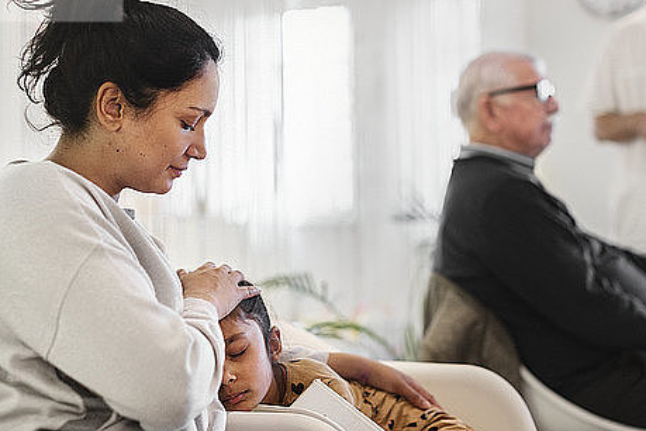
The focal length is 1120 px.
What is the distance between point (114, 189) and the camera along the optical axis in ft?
4.90

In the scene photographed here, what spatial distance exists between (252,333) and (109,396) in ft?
1.54

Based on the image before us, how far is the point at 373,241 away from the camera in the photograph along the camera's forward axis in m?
3.82

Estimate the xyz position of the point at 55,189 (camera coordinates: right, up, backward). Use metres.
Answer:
(-0.31, 0.03, -1.31)

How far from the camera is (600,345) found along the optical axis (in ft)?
8.72

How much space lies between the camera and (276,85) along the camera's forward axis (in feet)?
9.47

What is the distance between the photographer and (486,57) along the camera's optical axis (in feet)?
9.96

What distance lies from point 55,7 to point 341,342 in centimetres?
201

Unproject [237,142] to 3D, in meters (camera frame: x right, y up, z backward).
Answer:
(-0.20, 0.17, -2.61)

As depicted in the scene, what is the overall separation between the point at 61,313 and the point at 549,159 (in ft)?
13.1

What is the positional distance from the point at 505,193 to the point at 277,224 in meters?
0.67

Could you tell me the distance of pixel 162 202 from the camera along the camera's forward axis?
7.53ft

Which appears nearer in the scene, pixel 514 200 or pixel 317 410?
pixel 317 410

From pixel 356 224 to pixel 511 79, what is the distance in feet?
2.98

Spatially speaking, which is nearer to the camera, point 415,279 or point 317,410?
point 317,410

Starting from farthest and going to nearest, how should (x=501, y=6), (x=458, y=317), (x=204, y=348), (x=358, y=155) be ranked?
1. (x=501, y=6)
2. (x=358, y=155)
3. (x=458, y=317)
4. (x=204, y=348)

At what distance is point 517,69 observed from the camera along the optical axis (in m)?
2.99

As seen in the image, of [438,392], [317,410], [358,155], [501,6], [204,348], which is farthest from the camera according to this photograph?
[501,6]

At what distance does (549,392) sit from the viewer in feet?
8.67

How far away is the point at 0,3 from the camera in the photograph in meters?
1.89

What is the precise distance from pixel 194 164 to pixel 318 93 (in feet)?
3.23

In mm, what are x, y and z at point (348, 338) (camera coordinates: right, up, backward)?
(78, -381, -3456)

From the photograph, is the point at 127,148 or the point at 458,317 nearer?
the point at 127,148
